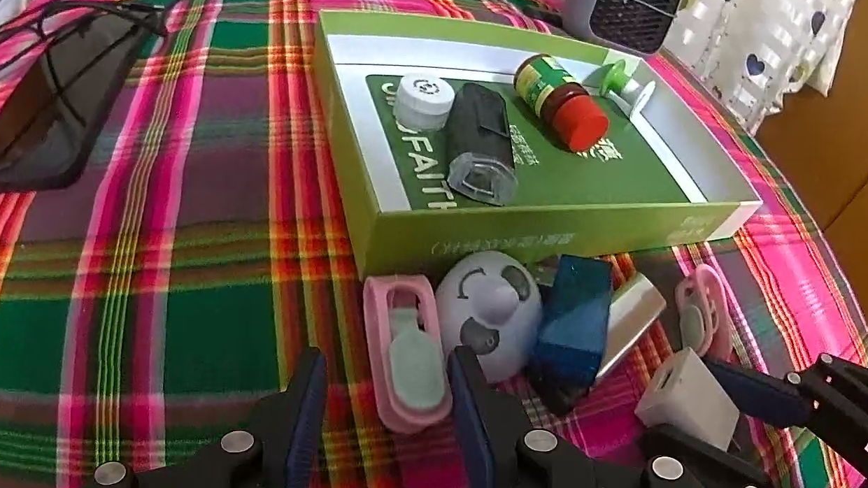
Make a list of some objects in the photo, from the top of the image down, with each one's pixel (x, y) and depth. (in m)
white round container: [423, 103], 0.186 m
green cardboard box: [659, 177], 0.224 m
pink plastic clip: [382, 295], 0.124 m
white panda toy: [488, 303], 0.127 m
pink plastic clip: [706, 324], 0.146 m
blue box: [570, 347], 0.117 m

